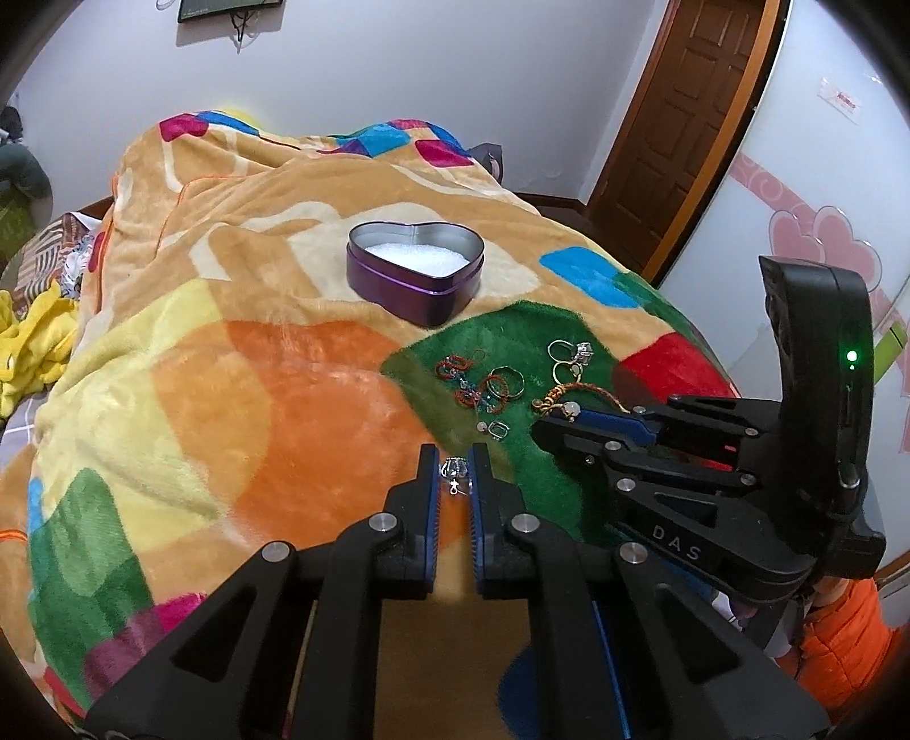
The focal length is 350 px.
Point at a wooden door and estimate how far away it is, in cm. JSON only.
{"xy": [682, 114], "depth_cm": 118.5}
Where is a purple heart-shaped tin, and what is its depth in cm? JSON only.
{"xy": [418, 284], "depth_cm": 20.1}
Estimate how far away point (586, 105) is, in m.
1.466
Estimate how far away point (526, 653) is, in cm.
9.1
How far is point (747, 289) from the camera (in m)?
0.813
